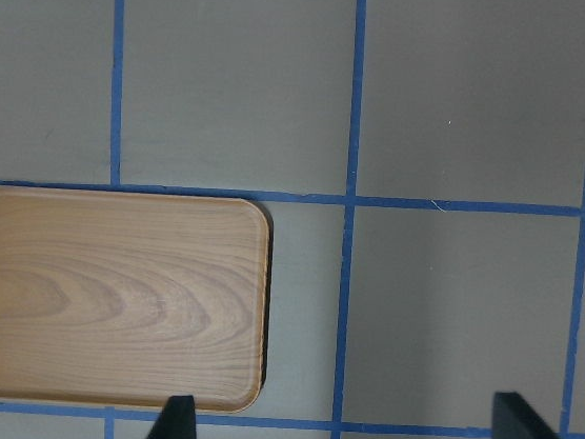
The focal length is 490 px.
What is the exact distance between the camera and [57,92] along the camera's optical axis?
19.96 inches

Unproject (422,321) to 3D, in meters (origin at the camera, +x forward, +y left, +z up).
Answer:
(0.507, -0.136, -0.107)

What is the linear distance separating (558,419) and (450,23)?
0.428 metres

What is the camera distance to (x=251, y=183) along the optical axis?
1.659 feet

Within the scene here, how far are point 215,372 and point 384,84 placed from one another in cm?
34.6

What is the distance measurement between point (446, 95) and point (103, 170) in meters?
0.359

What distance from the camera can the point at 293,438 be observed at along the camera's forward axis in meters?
0.517

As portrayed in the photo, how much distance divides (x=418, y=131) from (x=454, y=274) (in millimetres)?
153

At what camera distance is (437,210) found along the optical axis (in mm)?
501

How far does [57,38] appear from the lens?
1.654 ft

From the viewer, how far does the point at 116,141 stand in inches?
19.99

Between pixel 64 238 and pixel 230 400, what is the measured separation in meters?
0.243

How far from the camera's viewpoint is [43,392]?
0.521m

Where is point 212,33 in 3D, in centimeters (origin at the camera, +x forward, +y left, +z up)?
(49.9, 8.1, 18.8)

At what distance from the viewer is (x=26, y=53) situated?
50.6 centimetres

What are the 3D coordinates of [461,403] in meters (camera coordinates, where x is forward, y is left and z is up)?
(0.510, -0.179, -0.196)

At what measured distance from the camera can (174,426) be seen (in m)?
0.127

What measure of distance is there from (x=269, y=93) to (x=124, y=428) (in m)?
0.387
